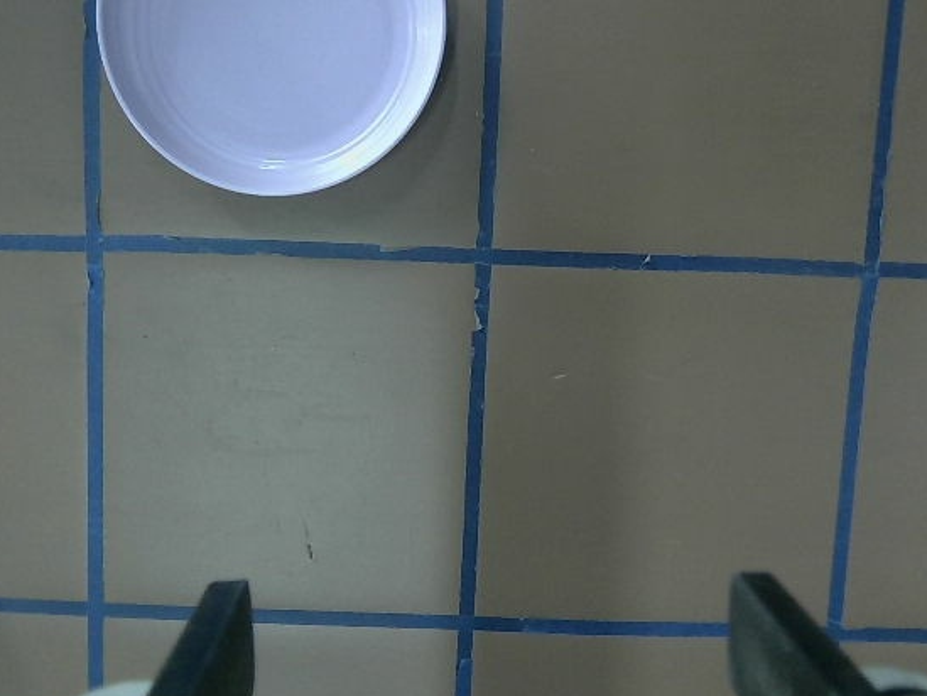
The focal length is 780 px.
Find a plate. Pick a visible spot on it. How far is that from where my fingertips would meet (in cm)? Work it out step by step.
Where the fingertips would meet: pixel (485, 594), depth ≈ 16.0 cm
Plate: pixel (272, 36), depth ≈ 47.3 cm
Forward = object depth − fingertip depth = 47.3 − 16.0 = 31.3 cm
Right of the fingertips ≈ -10.4 cm
Down from the fingertips ≈ -22.5 cm
Total distance = √(forward² + right² + down²) = √(31.3² + (-10.4)² + (-22.5)²) = 39.9 cm
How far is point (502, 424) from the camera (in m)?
0.50
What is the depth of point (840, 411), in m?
0.50
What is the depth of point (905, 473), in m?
0.50
